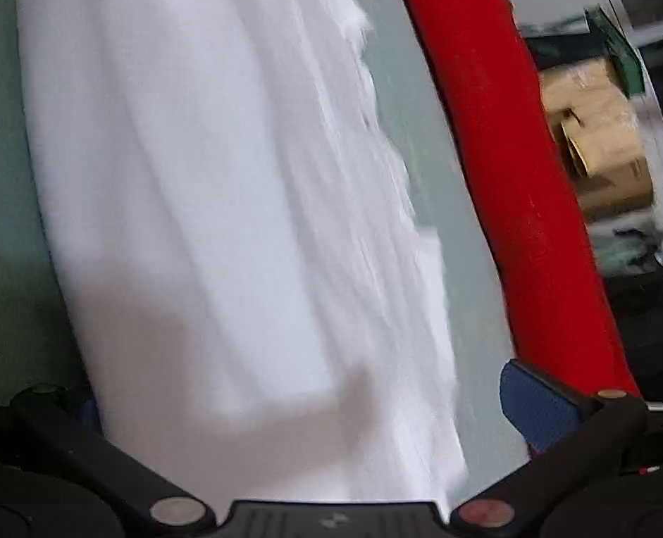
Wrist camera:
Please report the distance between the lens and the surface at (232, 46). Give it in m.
Somewhere near 0.200m.

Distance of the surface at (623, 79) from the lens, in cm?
I'd estimate 143.2cm.

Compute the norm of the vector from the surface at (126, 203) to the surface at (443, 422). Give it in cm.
Looks like 23.1cm.

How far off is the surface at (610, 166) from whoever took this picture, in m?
Somewhere near 1.492m.

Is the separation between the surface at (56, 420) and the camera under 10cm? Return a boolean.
true

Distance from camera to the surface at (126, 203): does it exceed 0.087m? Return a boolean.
true

